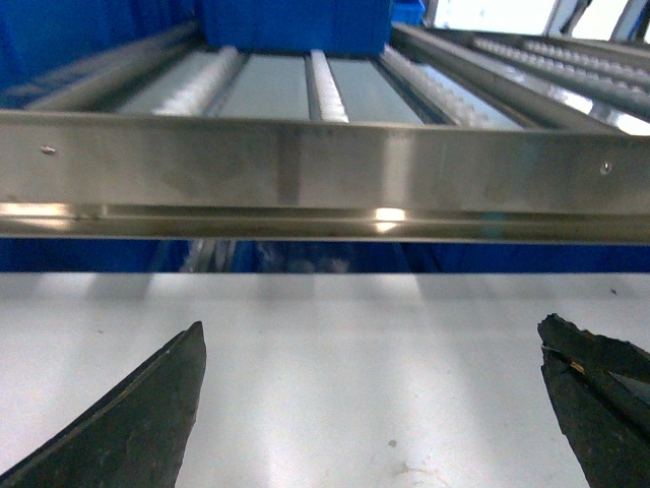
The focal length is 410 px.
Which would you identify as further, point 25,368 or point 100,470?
point 25,368

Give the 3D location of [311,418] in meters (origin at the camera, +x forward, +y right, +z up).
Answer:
(0.307, -0.017, -0.124)

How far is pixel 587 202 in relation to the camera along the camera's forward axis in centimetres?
33.3

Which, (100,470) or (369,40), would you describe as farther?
(369,40)

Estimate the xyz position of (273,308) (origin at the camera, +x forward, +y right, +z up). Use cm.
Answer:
(38.5, -5.6, -5.2)

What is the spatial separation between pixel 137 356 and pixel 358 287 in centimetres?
20.7

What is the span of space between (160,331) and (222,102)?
31.4cm

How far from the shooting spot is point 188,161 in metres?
0.287

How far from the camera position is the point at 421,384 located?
0.335 meters

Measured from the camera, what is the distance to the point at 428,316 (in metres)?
0.389

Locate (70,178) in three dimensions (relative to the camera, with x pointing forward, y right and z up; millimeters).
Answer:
(289, -186, 53)

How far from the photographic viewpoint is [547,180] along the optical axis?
1.041 ft

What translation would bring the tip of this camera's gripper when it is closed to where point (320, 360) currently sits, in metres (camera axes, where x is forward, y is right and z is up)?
(0.246, -0.020, -0.068)

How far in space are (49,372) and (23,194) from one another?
0.458 ft

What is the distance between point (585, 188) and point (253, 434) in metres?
0.318

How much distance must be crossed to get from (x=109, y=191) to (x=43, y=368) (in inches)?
6.12

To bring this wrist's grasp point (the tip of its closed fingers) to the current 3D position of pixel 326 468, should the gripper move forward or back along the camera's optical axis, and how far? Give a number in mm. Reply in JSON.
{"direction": "forward", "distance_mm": 181}

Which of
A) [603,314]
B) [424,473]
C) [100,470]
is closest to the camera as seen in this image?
[100,470]

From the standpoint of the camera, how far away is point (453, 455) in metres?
0.294

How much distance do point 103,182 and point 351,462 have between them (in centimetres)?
26.6

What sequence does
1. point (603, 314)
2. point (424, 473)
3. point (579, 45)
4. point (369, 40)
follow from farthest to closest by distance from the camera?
point (579, 45)
point (369, 40)
point (603, 314)
point (424, 473)

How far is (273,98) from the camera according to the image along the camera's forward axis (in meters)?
0.569

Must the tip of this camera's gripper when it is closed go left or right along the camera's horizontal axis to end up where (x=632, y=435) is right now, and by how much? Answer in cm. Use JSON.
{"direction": "right", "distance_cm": 4.5}

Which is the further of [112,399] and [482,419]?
[482,419]

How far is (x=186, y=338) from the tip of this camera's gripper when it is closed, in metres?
0.042

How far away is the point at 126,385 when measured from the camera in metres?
0.076

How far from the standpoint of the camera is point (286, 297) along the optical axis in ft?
1.298
